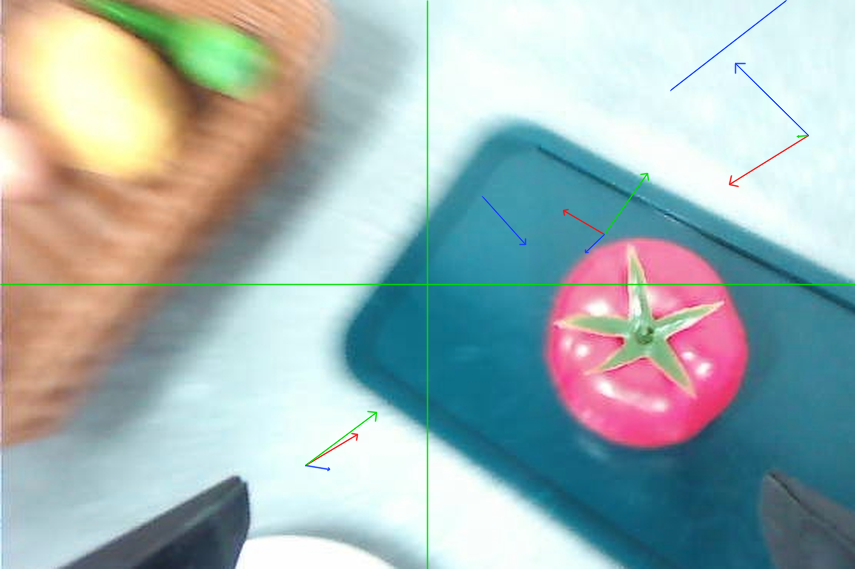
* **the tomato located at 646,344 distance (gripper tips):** 13.9 cm
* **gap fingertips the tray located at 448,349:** 21.0 cm
